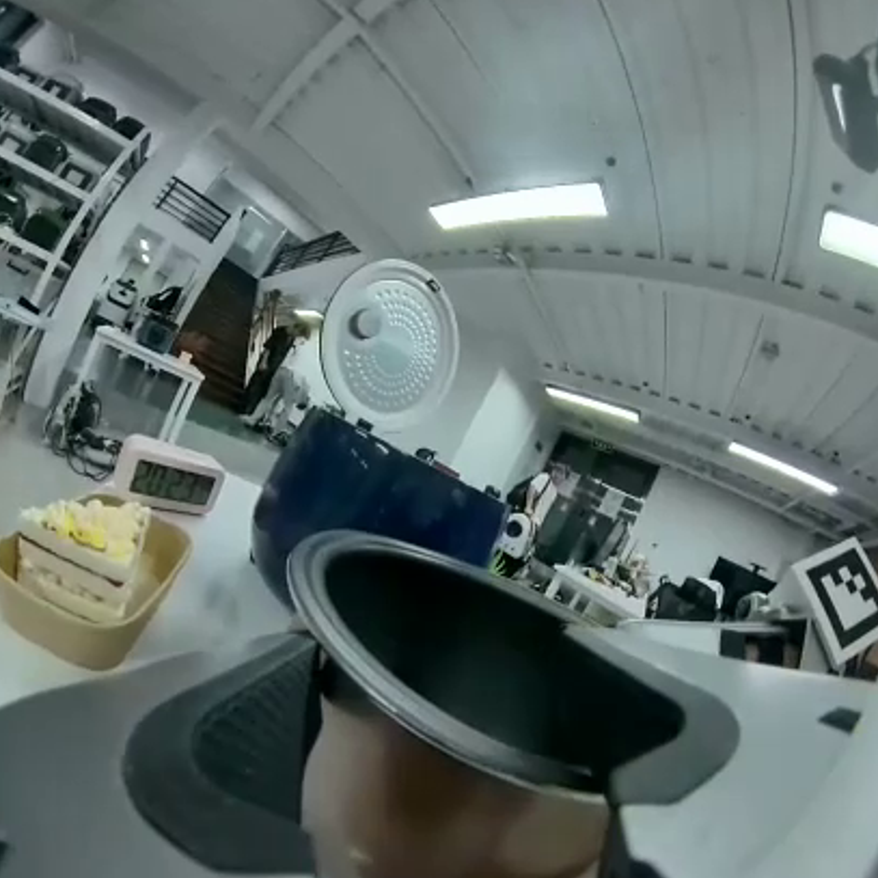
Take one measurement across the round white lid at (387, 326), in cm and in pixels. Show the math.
True size ≈ 26.0 cm
Edge pixels: (381, 262), (397, 427)
Size in pixels = √((397 - 381)² + (427 - 262)²) = 166 px
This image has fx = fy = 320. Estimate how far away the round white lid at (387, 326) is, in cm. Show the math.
Depth = focal length · true size / size in pixels = 320 · 26.0 / 166 = 50.1 cm
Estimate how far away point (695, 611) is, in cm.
190.0
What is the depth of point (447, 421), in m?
4.000
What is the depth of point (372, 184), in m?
2.269
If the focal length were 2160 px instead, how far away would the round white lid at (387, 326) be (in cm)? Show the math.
Depth = focal length · true size / size in pixels = 2160 · 26.0 / 166 = 338.3 cm
